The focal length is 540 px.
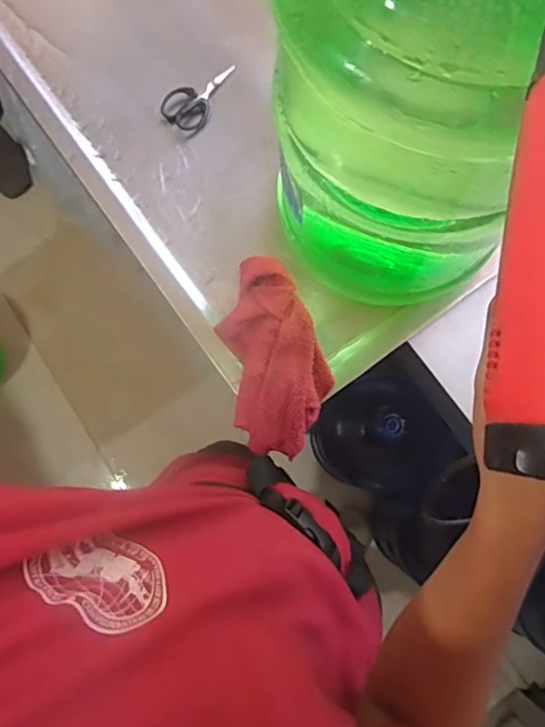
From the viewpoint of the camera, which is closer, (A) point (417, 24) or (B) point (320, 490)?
(A) point (417, 24)

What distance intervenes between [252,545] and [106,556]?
14.6 centimetres

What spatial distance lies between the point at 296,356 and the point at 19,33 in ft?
1.875

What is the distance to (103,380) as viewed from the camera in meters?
1.746

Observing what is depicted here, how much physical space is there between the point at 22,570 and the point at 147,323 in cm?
152.7

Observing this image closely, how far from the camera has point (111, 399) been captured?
176.0 centimetres

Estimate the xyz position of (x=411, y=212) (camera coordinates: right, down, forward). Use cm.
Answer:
(11.0, -11.9, 42.7)

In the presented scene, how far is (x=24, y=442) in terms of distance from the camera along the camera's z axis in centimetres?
150.2

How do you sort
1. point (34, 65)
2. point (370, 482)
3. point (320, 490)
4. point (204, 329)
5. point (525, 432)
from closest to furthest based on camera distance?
point (525, 432)
point (204, 329)
point (34, 65)
point (370, 482)
point (320, 490)

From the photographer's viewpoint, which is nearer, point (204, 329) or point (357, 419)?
point (204, 329)

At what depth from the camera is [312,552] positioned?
0.483m

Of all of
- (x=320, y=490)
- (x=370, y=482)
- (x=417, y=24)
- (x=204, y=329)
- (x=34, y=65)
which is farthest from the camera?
(x=320, y=490)

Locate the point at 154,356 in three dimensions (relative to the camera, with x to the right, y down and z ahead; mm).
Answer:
(-384, -24, 1763)

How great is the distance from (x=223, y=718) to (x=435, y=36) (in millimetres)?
345

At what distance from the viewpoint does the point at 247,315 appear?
62.0 cm

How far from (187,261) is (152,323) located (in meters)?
1.115

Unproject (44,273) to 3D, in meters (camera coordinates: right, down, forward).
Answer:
(-0.680, -0.268, 1.617)

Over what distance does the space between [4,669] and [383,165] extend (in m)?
0.392

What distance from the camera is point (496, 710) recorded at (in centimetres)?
137.8

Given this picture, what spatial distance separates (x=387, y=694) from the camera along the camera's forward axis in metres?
0.368

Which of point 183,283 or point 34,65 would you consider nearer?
point 183,283

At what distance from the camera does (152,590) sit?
11.44 inches

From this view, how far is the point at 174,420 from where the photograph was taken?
5.228 feet
